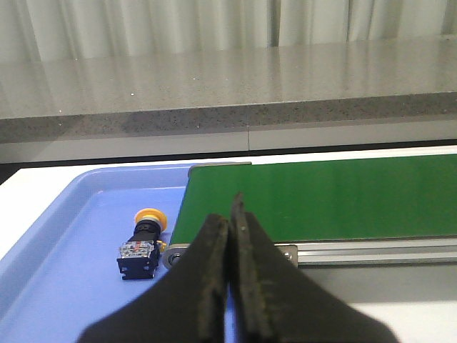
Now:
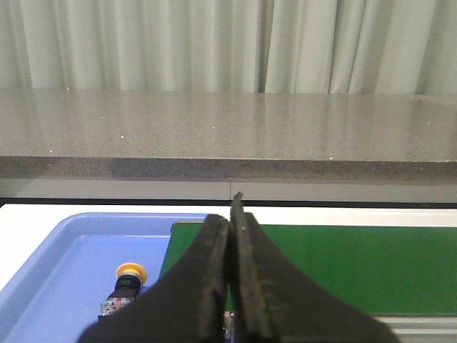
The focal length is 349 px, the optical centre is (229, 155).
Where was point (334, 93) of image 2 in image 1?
[353, 40]
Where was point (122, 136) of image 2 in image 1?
[132, 94]
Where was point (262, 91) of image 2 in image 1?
[276, 45]
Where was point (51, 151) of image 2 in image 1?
[60, 110]
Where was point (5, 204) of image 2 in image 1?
[20, 169]
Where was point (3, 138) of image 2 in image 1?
[12, 103]
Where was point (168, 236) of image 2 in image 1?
[184, 186]
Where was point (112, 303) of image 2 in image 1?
[131, 246]
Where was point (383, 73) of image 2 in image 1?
[405, 15]
